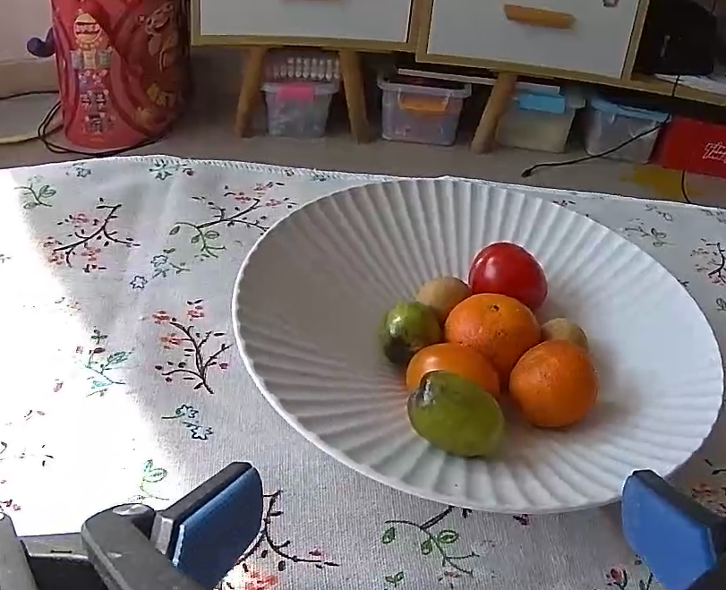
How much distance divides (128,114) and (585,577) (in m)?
1.165

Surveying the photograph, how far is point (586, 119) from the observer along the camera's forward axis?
4.087ft

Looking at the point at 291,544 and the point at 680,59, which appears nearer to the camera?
the point at 291,544

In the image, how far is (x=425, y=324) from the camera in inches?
11.05

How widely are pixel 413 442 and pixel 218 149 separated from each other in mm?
1046

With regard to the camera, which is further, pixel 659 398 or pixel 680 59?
pixel 680 59

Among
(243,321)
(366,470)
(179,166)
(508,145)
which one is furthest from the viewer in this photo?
(508,145)

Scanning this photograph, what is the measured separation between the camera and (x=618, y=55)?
3.552 ft

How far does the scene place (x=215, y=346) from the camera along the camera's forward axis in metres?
0.307

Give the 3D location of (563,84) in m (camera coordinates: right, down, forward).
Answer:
(0.373, -0.405, 1.189)

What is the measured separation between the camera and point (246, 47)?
1.103 m

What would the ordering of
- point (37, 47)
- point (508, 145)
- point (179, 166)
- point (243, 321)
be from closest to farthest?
1. point (243, 321)
2. point (179, 166)
3. point (37, 47)
4. point (508, 145)

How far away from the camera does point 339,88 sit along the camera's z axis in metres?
1.194

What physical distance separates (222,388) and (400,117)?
1.017 m

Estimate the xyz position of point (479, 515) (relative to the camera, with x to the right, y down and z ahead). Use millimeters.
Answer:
(43, 84, 241)

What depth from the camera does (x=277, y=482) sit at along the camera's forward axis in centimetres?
24.4

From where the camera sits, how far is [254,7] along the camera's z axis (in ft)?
3.440

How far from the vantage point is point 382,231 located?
337 mm

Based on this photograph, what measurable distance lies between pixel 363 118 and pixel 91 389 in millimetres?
1021

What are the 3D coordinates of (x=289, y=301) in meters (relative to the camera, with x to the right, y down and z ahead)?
(-0.031, 0.003, 0.285)

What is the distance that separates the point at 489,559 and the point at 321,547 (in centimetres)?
6.1

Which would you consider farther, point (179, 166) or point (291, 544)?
point (179, 166)

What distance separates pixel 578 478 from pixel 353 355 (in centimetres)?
10.9
